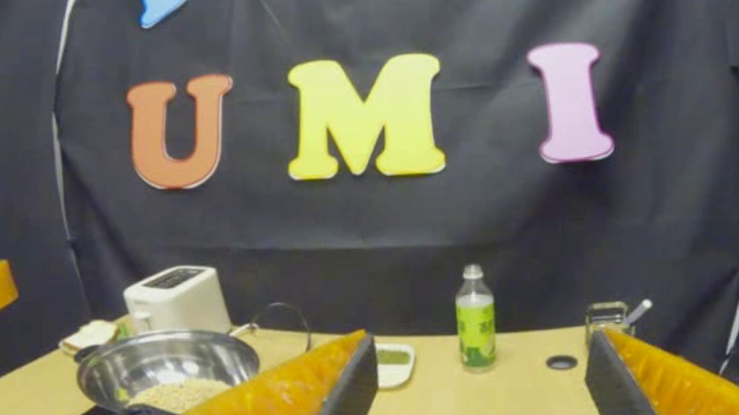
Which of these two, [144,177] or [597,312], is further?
[144,177]

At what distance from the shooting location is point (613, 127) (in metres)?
0.85

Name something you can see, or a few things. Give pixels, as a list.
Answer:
- pot (164,364)

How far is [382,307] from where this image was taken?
1.01m

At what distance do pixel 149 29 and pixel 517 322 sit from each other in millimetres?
1222

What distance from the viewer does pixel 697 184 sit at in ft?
2.64

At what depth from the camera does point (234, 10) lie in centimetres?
96.3

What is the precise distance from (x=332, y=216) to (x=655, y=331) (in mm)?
857

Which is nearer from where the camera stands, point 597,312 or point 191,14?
point 597,312

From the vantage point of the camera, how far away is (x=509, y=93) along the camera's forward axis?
0.90 metres

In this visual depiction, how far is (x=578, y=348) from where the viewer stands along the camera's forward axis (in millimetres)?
697

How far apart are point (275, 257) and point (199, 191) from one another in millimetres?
264

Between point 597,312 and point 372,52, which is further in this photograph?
point 372,52

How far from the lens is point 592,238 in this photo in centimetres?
89.6

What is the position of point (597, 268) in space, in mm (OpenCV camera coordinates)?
(515, 171, 900)

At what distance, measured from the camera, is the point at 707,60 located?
2.460 ft

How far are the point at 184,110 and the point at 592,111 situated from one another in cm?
97.0

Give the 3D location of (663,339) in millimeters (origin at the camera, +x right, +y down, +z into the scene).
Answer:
(710, 407, 873)
